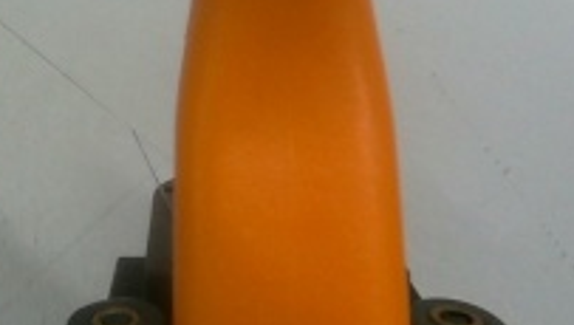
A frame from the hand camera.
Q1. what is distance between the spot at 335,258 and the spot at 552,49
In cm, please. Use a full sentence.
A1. The vector from the spot at 335,258 to the spot at 552,49 has a length of 19.8 cm.

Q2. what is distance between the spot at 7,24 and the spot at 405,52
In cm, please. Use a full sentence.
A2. The vector from the spot at 7,24 to the spot at 405,52 has a length of 14.2 cm.

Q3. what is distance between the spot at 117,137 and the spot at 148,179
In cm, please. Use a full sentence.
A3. The vector from the spot at 117,137 to the spot at 148,179 has a length of 1.9 cm.

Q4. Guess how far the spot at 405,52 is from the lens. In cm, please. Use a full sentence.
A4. The z-distance from the camera to the spot at 405,52 is 22.8 cm.

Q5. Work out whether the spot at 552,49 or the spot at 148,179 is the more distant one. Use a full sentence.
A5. Of the pair the spot at 552,49 and the spot at 148,179, the one farther out is the spot at 552,49.

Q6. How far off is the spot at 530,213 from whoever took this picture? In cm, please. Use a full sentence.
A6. The spot at 530,213 appears at a camera distance of 20.3 cm.

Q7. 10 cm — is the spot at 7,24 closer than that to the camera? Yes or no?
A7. No.

